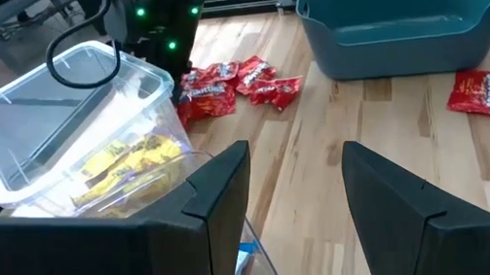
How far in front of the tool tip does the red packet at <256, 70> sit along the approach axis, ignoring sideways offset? around 17 inches
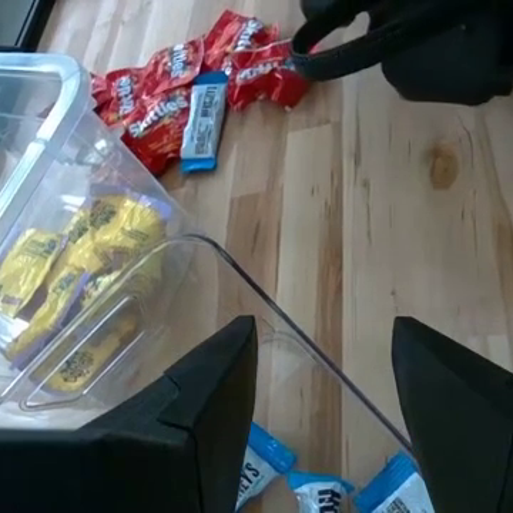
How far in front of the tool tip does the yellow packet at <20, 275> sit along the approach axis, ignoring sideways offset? around 10 inches
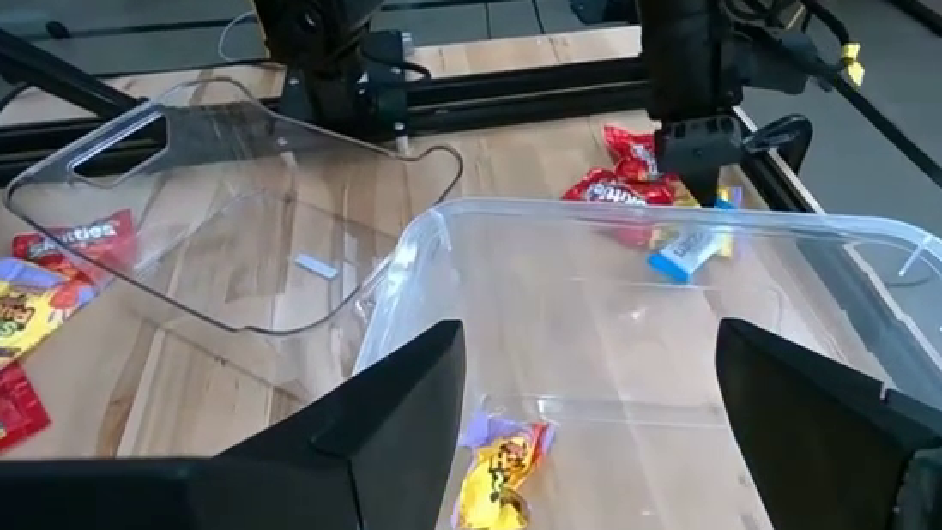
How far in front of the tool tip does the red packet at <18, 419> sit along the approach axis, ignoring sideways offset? around 7 inches
